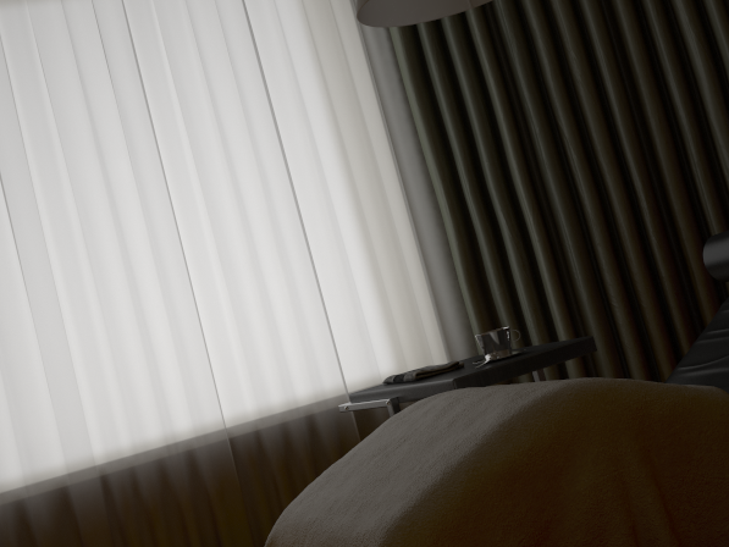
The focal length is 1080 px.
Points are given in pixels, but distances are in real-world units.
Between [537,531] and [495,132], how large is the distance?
2.22 metres

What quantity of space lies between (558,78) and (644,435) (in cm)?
201

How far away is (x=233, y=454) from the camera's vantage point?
3.66 m

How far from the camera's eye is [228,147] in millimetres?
3762

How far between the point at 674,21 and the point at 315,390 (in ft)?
5.81

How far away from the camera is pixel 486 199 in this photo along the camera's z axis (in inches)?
156

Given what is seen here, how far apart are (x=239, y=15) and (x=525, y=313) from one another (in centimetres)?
148

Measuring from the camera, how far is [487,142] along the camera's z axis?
3879 millimetres

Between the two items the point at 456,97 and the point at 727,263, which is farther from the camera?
the point at 456,97

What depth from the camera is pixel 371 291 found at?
393 centimetres

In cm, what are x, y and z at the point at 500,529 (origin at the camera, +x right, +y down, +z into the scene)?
(23, 44, 190)

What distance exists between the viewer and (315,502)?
2.24 metres

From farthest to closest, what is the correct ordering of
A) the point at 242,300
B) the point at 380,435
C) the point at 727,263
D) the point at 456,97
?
1. the point at 456,97
2. the point at 242,300
3. the point at 727,263
4. the point at 380,435

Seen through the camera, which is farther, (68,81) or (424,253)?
(424,253)

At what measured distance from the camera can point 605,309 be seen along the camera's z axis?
3.83m

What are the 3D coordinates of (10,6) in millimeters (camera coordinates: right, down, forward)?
(-1183, -892, 3512)

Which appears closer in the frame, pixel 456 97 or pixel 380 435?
pixel 380 435

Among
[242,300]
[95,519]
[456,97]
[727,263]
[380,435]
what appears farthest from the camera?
[456,97]

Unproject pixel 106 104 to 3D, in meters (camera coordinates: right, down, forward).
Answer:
(-0.88, -0.58, 3.64)

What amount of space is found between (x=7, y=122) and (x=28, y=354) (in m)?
0.76

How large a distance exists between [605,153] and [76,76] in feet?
6.00

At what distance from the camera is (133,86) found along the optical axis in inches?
144

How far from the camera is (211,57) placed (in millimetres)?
3813
